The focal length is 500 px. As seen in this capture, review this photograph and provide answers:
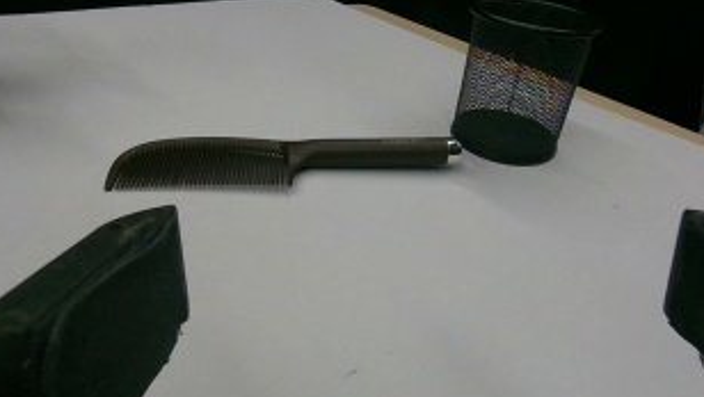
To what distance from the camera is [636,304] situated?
242mm

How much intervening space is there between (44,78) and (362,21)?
359 mm

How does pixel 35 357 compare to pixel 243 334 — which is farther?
pixel 243 334

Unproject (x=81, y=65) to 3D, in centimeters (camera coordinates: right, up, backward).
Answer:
(-23.0, 11.4, -43.6)

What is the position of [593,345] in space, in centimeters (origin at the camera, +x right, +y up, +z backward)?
(10.9, -6.7, -21.8)

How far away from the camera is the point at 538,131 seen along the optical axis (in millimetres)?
338

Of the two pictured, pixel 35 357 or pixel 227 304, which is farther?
pixel 227 304

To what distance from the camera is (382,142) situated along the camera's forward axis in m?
0.325

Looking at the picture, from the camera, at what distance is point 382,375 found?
19.9 centimetres

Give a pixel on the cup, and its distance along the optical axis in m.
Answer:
(522,80), 0.318 m

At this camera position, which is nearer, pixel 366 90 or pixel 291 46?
pixel 366 90

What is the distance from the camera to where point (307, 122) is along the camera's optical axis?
0.381 metres

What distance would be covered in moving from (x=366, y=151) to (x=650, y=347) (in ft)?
0.628

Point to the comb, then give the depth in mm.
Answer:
[266, 160], 314 mm

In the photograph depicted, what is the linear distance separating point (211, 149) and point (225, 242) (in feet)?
0.278

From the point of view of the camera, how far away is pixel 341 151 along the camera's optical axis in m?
0.321

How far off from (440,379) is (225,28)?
0.473m

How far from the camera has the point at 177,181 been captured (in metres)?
0.299

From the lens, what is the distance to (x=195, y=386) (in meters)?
0.190
